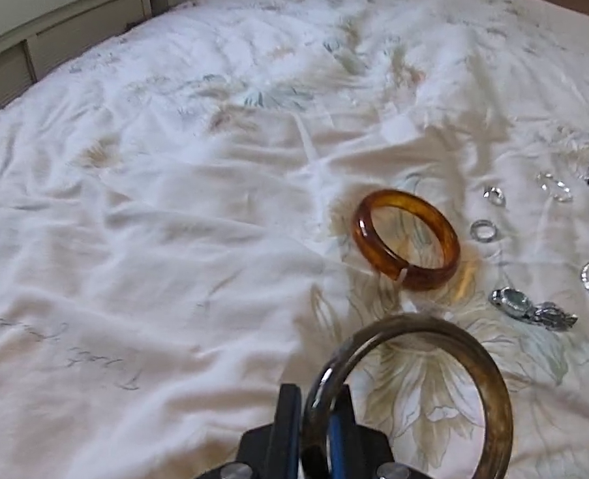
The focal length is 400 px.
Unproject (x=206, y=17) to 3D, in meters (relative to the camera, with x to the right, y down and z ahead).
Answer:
(-0.228, -0.574, 0.899)

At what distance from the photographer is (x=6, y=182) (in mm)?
339

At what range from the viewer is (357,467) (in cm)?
7.5

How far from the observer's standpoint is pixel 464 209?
29.6 centimetres

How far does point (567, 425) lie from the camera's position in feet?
0.53

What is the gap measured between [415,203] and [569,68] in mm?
724

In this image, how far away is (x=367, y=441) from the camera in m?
0.09

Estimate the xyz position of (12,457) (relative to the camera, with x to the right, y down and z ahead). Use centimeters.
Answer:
(-14.9, 10.5, 14.6)

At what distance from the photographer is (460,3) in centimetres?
98.7

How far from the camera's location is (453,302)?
227mm

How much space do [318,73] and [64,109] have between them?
0.36 m

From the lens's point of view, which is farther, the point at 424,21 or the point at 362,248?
the point at 424,21

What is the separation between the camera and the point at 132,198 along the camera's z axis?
30.0 centimetres

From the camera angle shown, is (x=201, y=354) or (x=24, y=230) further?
(x=24, y=230)

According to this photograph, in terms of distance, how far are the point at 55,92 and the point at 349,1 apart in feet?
2.56

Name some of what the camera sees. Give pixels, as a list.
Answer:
- dark mottled bangle [491,393]

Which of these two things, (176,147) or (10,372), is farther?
(176,147)

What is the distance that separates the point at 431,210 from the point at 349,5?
2.876 ft
